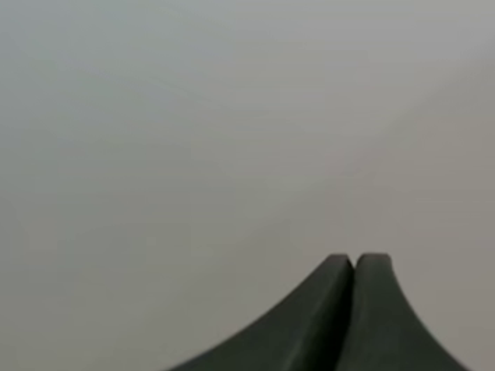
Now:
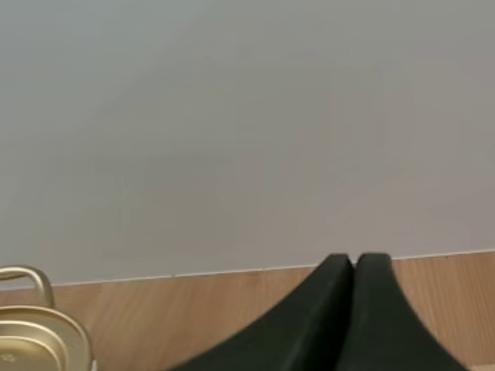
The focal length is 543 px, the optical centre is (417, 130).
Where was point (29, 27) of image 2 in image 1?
out of view
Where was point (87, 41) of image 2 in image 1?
[19, 338]
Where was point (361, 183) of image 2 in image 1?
out of view
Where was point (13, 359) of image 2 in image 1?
out of view
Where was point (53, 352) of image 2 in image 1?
out of view
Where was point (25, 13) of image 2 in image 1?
out of view
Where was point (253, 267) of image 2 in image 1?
out of view
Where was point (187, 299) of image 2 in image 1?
out of view
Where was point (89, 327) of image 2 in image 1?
out of view
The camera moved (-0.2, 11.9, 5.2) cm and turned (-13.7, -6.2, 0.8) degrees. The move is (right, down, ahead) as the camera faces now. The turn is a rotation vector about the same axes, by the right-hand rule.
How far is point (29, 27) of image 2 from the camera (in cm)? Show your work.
Match in image 1: out of view, so can't triangulate
Depth ≈ 37.9 cm
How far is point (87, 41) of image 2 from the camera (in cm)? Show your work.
Match in image 1: (19, 338)
Lens distortion: too large to triangulate
Depth ≈ 38.6 cm
